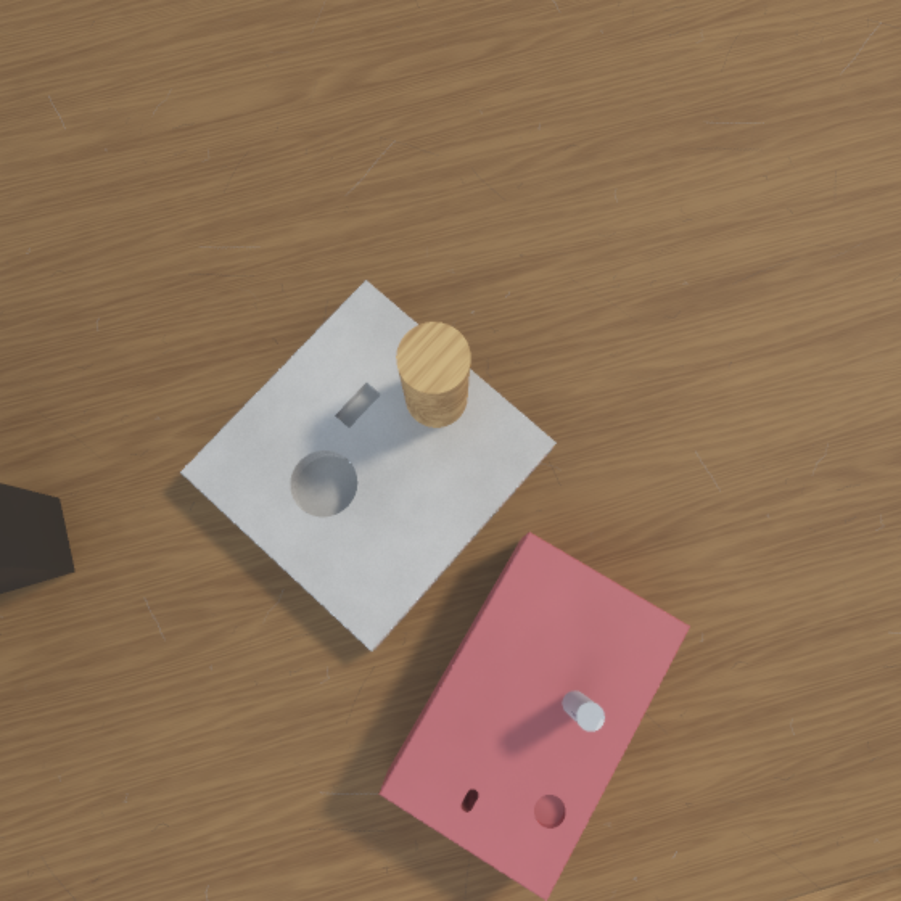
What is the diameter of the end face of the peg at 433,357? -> 2.6 cm
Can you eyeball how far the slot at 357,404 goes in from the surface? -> 0.6 cm
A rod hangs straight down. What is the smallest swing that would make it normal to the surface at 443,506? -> 0 deg
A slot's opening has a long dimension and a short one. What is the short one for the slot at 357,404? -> 0.8 cm
